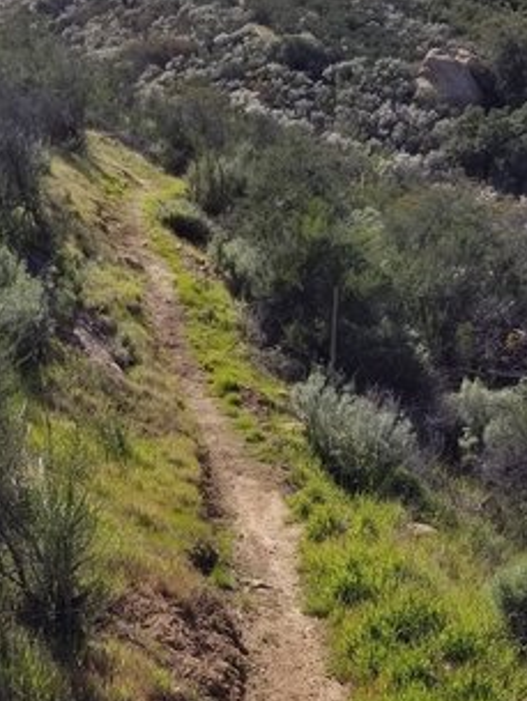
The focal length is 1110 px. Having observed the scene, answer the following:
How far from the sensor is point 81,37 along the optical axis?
151 feet

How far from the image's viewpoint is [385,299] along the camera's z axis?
1879 centimetres

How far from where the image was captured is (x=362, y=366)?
17460mm

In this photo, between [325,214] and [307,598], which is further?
[325,214]

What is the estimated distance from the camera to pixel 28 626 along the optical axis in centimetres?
738

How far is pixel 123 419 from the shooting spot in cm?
1285

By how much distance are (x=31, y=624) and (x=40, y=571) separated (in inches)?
14.1

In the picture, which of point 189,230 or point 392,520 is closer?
point 392,520

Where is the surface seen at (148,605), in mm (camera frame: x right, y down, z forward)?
(-888, 1972, 8509)

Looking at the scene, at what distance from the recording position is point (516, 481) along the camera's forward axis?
13.9 m

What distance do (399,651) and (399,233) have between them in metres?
15.3

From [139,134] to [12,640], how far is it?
24247 millimetres

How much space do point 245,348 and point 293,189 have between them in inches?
237

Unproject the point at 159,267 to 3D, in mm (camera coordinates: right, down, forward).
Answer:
(-1854, -1477, 19886)

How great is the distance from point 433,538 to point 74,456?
4.17 m

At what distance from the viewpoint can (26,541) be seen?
7.45 m

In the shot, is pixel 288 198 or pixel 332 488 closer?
pixel 332 488

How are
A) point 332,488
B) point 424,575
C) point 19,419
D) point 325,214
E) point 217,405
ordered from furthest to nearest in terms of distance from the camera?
point 325,214, point 217,405, point 332,488, point 424,575, point 19,419

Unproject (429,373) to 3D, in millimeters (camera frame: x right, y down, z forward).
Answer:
(2645, 374, 18021)

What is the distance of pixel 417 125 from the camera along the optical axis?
1470 inches

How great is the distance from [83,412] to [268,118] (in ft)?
74.3

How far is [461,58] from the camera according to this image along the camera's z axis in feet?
131

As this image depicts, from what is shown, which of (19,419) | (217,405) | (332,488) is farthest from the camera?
(217,405)
